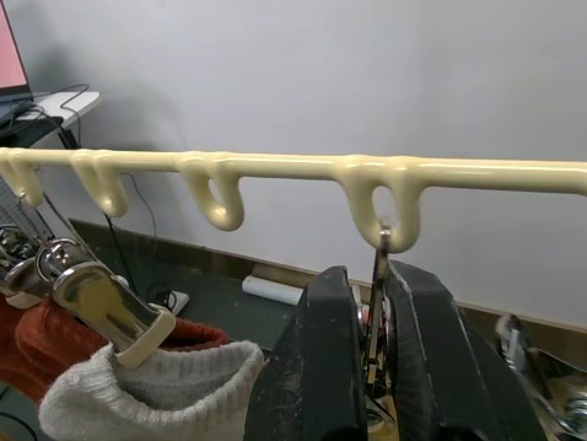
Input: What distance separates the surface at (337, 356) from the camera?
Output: About 6.7 centimetres from the camera.
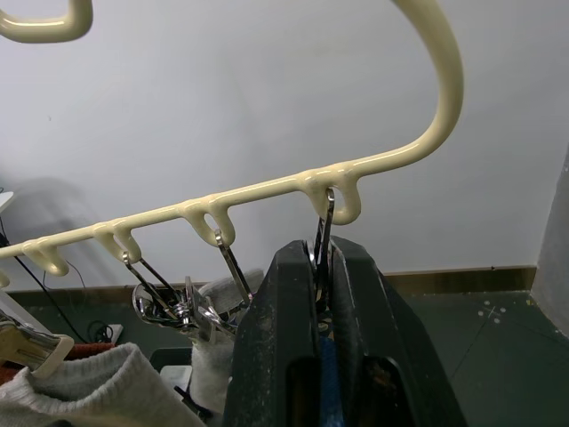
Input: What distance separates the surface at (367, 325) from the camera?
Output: About 6.5 centimetres from the camera.
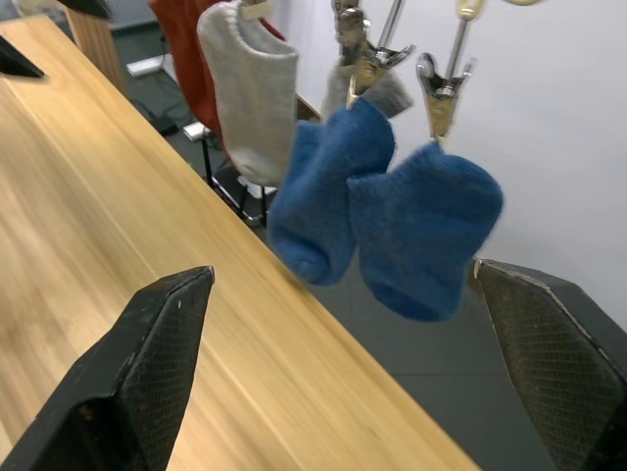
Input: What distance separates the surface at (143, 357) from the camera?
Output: About 6.3 centimetres from the camera.
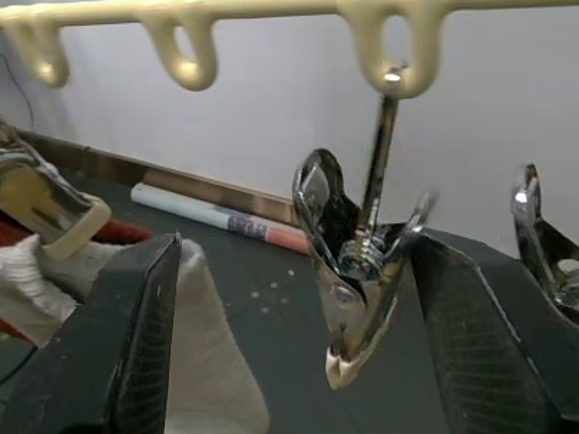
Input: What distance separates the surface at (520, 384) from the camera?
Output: About 6.8 centimetres from the camera.
